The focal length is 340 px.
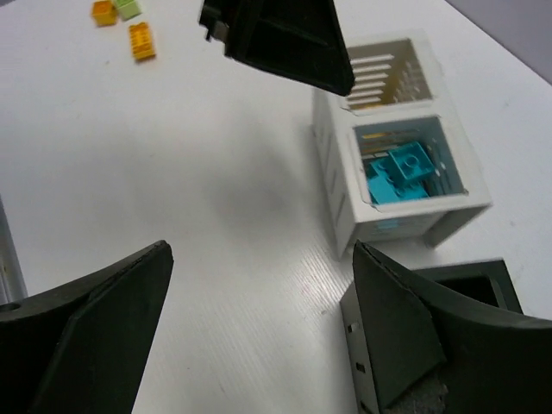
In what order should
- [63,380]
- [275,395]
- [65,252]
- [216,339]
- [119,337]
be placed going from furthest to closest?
[65,252] > [216,339] > [275,395] > [119,337] > [63,380]

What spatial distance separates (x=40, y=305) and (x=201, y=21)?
0.158 meters

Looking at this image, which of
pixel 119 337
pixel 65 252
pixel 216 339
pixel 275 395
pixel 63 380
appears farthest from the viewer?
pixel 65 252

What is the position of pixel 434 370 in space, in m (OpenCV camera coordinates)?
(0.035, 0.035, 0.074)

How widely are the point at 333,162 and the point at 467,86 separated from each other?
0.273 m

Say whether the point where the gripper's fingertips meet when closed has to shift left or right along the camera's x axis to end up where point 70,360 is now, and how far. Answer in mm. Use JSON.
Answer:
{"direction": "left", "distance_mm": 41}

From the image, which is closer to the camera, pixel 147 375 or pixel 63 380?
pixel 63 380

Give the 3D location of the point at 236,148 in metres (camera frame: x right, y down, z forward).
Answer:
(-0.052, -0.083, 0.445)

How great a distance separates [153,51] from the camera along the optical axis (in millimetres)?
507

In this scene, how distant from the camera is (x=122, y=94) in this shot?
49.8cm

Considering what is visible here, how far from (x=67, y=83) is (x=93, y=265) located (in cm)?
30.5

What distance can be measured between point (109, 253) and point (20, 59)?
396mm

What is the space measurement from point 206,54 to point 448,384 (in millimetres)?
542

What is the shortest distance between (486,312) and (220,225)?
35.1cm

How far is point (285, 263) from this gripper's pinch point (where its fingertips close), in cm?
23.8

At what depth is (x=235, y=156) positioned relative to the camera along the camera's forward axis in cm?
44.1

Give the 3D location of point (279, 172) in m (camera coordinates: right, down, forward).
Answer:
(0.004, -0.049, 0.427)

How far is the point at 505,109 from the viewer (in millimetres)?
432

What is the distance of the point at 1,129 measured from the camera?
49.4cm

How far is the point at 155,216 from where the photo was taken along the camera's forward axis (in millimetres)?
419

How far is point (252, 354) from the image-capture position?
0.350 m

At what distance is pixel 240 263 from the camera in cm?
38.7

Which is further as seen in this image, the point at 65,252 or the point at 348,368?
the point at 65,252

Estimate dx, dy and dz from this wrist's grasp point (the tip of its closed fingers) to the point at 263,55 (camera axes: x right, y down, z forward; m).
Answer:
(-0.001, -0.105, 0.041)

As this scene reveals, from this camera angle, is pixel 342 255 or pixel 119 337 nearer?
pixel 119 337

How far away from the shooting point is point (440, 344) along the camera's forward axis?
0.235 feet

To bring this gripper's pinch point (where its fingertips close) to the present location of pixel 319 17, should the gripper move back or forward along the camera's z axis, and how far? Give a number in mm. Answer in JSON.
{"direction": "forward", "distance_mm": 39}
